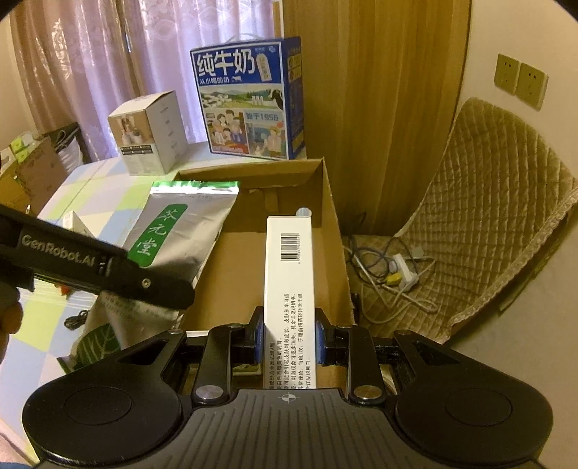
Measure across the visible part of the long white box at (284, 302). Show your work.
Physical span ≈ 2.2 cm
Endpoints: (264, 302), (313, 302)
Span in pixels = 313 - 264 = 49 px
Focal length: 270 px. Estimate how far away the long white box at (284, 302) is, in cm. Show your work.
Distance = focal length * physical span / span in pixels = 270 * 2.2 / 49 = 12.1 cm
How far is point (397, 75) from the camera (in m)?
0.554
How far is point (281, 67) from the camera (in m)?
0.422
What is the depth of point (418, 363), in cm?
6.5
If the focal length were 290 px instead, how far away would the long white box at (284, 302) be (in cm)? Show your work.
Distance = focal length * physical span / span in pixels = 290 * 2.2 / 49 = 13.0 cm
